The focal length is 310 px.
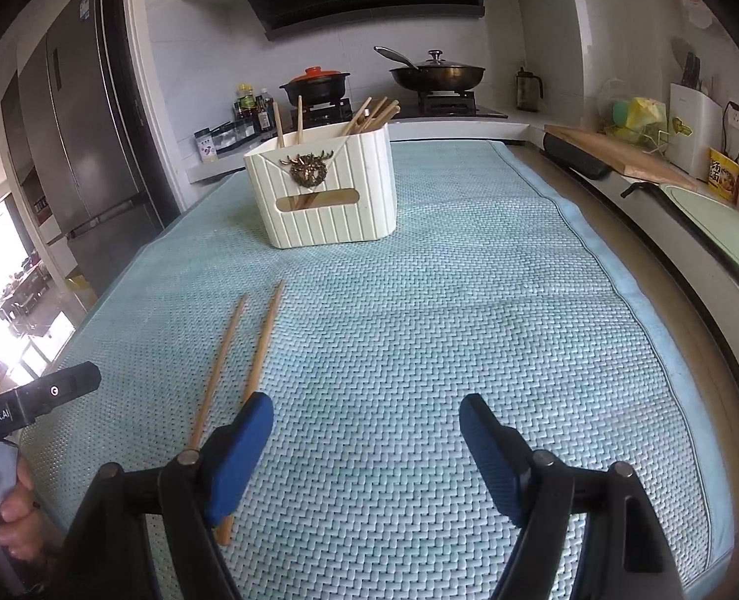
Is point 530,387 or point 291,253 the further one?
point 291,253

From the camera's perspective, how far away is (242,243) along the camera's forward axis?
1.329ft

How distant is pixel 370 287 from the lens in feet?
0.920

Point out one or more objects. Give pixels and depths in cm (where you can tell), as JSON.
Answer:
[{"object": "lidded wok", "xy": [437, 72], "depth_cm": 71.1}, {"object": "cutting board", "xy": [622, 154]}]

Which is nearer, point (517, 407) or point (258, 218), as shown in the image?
point (517, 407)

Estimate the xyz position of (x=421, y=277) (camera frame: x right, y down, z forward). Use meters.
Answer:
(0.049, -0.021, 0.281)

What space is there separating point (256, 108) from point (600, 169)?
1263 mm

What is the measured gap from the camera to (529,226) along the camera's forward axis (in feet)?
1.108

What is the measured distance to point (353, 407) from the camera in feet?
0.623

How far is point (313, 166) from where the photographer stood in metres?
0.290

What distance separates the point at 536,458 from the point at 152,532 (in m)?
0.226

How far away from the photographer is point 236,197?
1.936 feet

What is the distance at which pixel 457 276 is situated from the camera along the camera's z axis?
0.277m

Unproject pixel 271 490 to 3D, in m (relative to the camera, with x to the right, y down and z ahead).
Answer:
(-0.059, 0.113, 0.149)

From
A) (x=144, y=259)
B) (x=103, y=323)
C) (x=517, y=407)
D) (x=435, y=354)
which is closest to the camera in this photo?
(x=517, y=407)

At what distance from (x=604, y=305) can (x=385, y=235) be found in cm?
24.8

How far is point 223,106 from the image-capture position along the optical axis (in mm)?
950

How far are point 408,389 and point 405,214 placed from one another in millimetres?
264
